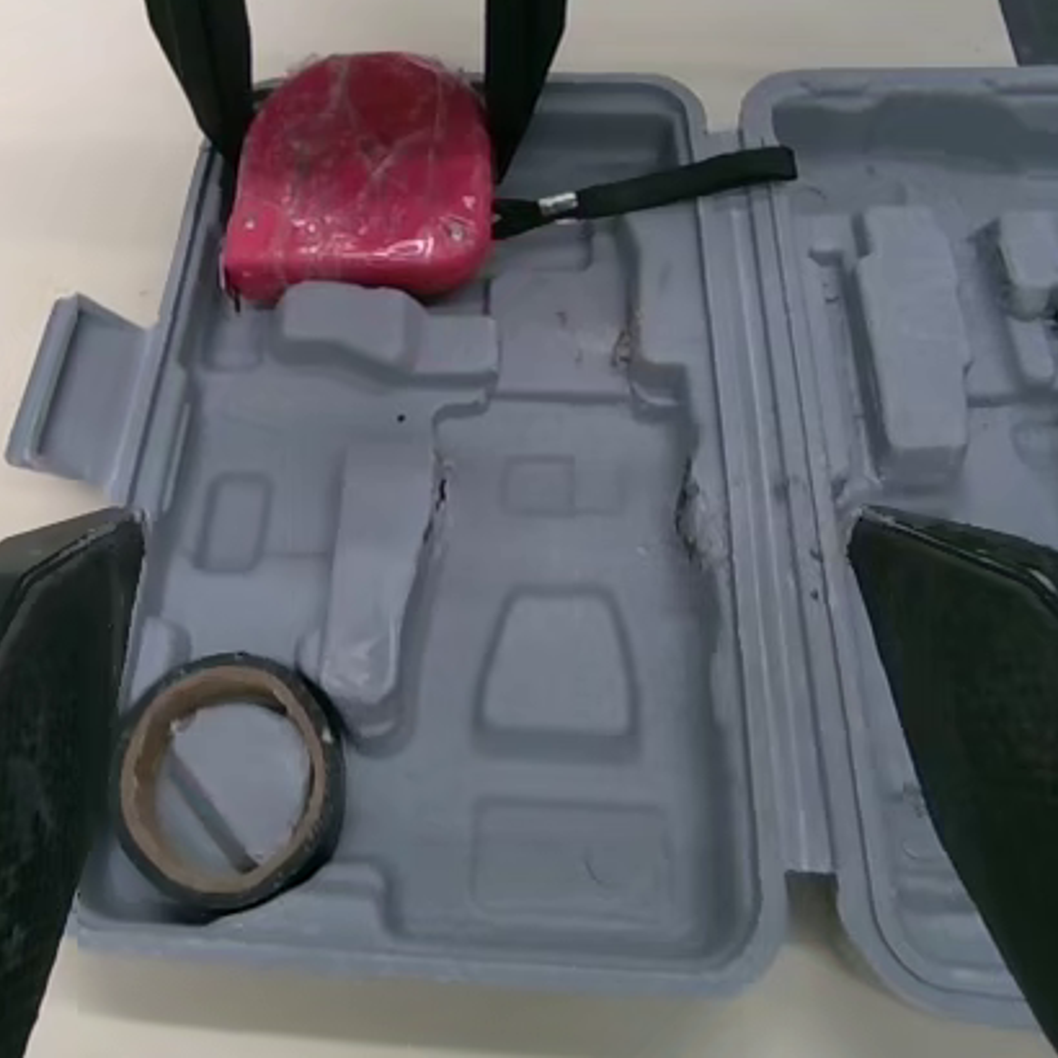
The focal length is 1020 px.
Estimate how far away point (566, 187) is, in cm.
24.8
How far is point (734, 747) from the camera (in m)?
0.164
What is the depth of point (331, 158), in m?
0.230
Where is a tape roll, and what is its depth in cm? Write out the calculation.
Pixel: (228, 692)
Edges: (227, 654), (227, 912)
Size in pixels = 912 - 654 = 258 px
True size ~ 4.2 cm
Distance from the camera = focal length * true size / size in pixels = 1020 * 4.2 / 258 = 16.6 cm
